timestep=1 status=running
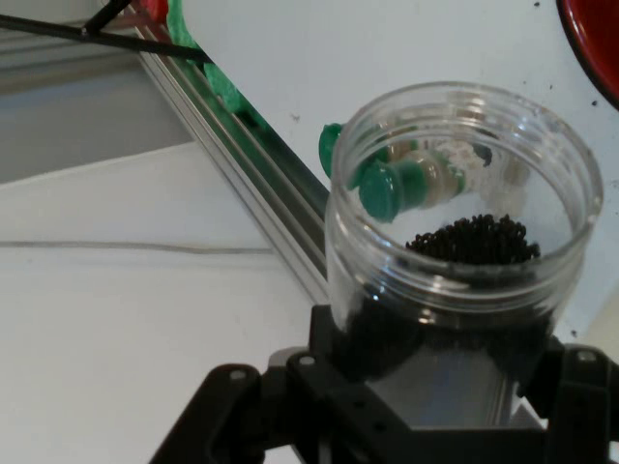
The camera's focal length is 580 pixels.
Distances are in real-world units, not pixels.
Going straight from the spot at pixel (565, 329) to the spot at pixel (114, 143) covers 0.729 meters.
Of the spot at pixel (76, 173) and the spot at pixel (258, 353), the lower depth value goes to the spot at pixel (258, 353).
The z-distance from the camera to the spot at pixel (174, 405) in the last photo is 0.611 meters.
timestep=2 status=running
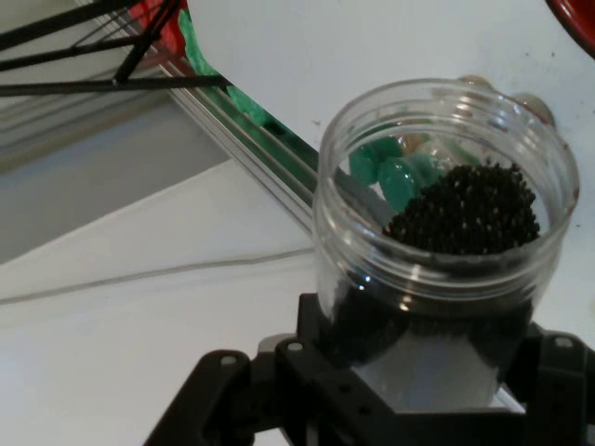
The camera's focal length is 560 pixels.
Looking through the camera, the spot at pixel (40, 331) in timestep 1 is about 0.652 meters away.
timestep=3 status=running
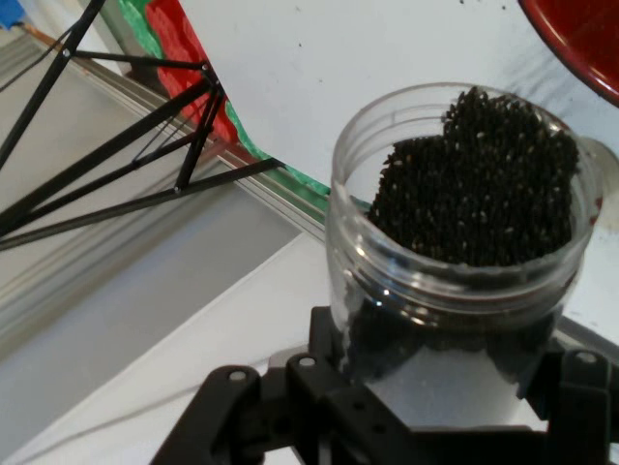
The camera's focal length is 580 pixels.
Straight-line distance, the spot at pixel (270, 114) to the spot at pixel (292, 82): 0.109 meters.
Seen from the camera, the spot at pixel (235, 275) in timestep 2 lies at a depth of 0.771 meters.
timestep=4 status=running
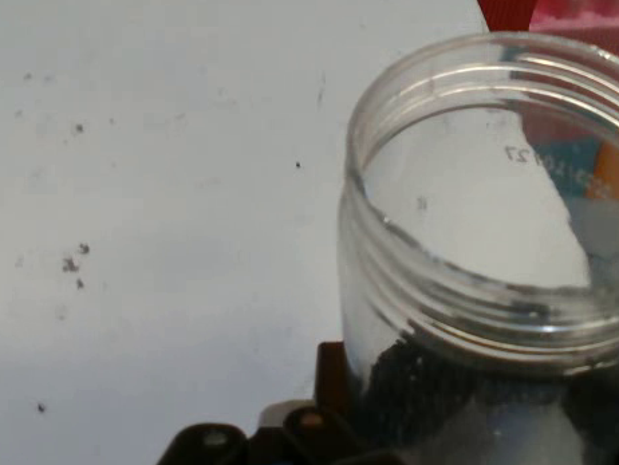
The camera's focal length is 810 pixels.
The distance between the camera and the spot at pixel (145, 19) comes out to 0.495 meters.
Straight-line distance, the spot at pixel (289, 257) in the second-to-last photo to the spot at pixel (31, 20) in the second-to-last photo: 1.766 meters.
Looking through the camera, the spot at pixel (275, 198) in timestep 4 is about 0.401 meters away.
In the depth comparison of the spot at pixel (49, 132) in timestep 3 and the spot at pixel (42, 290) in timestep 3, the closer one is the spot at pixel (42, 290) in timestep 3.
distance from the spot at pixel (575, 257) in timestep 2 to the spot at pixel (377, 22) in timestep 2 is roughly 0.221 meters
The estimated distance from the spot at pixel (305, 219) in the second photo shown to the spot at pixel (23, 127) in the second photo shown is 0.568 meters.
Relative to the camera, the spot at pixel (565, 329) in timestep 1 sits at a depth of 0.364 meters.
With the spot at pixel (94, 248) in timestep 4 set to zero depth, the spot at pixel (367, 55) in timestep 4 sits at 0.096 meters.
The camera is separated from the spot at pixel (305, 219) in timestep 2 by 0.770 meters.
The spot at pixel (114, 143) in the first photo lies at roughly 0.898 meters from the camera.
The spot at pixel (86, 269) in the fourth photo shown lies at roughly 0.372 meters from the camera.
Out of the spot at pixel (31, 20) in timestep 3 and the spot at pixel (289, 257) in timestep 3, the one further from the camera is the spot at pixel (31, 20) in timestep 3.
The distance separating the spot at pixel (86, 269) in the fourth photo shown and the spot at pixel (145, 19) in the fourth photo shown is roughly 0.191 meters.
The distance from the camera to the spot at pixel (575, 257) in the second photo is 0.371 meters.
